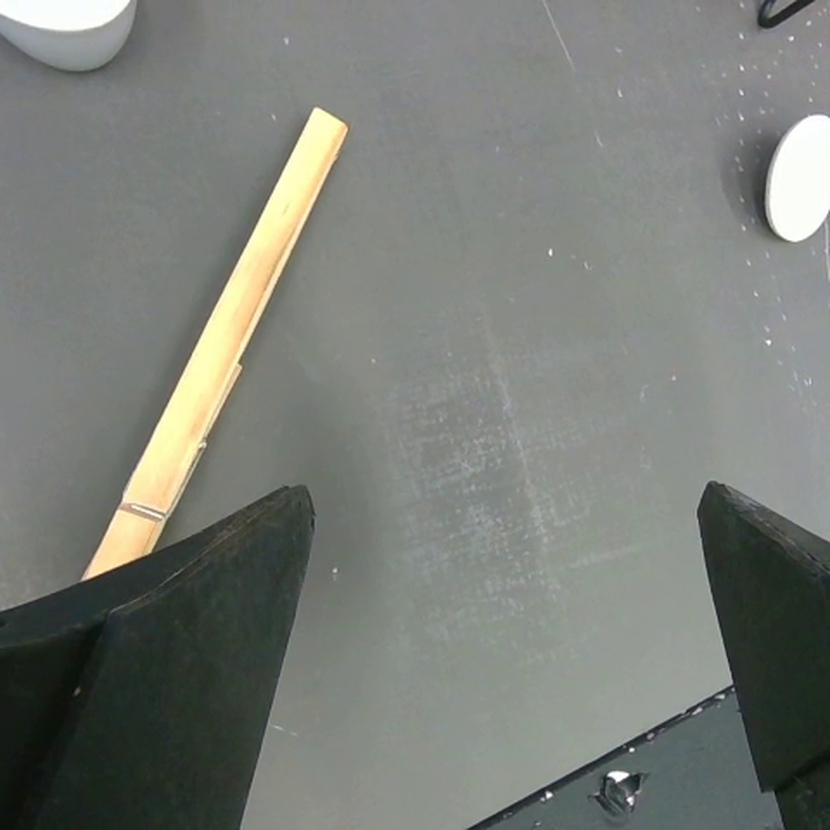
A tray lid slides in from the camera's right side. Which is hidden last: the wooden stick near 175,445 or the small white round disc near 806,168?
the wooden stick
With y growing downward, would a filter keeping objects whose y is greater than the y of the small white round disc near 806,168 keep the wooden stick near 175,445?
yes
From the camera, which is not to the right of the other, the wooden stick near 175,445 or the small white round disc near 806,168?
the wooden stick
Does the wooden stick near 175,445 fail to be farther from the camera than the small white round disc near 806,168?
yes
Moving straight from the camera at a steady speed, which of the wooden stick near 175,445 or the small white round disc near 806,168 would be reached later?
the small white round disc
